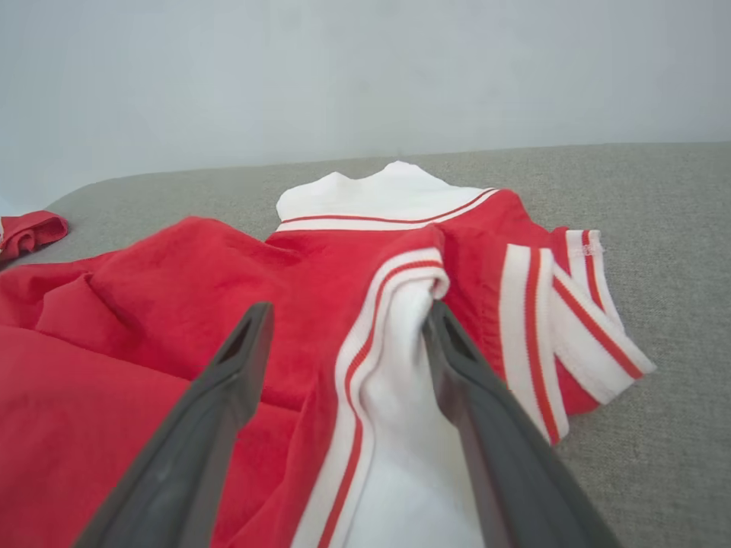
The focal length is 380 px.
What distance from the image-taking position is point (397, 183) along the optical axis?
296 mm

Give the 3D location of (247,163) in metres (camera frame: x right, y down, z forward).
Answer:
(-0.185, -0.174, 0.580)

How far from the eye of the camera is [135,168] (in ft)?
2.157

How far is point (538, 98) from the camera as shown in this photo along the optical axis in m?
0.414

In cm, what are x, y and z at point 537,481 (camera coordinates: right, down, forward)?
(2.9, 3.4, 6.2)

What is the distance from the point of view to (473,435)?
0.073 metres

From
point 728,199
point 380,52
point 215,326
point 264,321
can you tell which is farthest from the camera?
point 380,52

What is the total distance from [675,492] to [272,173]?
367mm

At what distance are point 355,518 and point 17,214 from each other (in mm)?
1167

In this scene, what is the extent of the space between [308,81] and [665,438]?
48.9cm

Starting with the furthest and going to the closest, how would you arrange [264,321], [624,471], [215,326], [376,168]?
[376,168] → [215,326] → [624,471] → [264,321]

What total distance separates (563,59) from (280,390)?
16.88 inches

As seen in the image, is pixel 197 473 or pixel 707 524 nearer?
pixel 197 473

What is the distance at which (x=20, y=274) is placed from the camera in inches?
8.59

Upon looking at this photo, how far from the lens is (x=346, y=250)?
0.228 metres

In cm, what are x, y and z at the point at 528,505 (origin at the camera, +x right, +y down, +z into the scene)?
(2.6, 3.7, 5.9)

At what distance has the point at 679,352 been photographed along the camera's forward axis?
154mm

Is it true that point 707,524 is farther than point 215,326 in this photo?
No

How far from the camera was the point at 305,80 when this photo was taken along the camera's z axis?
47.0 centimetres

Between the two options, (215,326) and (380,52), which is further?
(380,52)

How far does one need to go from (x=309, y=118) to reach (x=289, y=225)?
0.310m

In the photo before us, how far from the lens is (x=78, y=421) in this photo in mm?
163

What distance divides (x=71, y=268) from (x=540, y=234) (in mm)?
283
